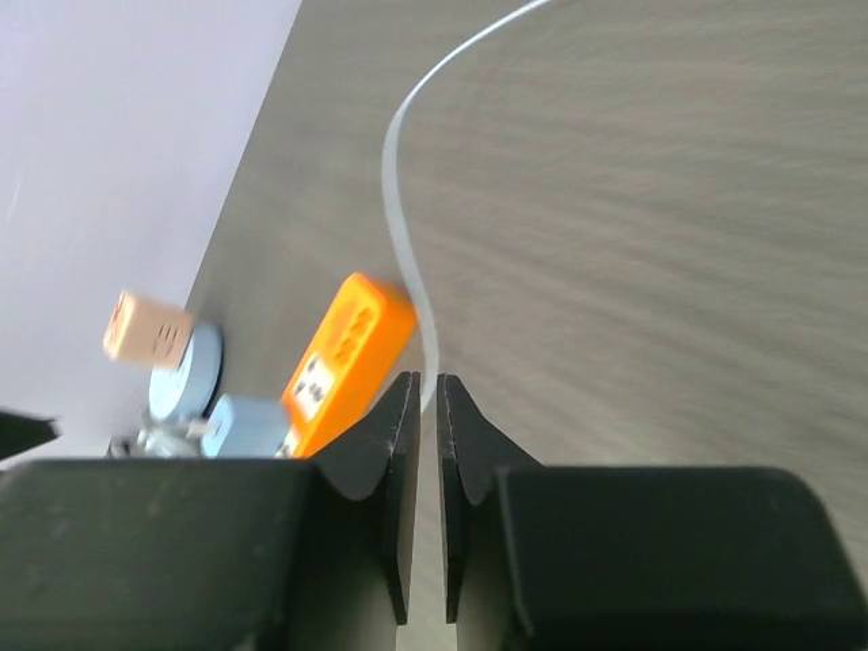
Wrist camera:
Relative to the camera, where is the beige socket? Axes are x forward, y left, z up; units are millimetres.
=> (475, 257, -7)
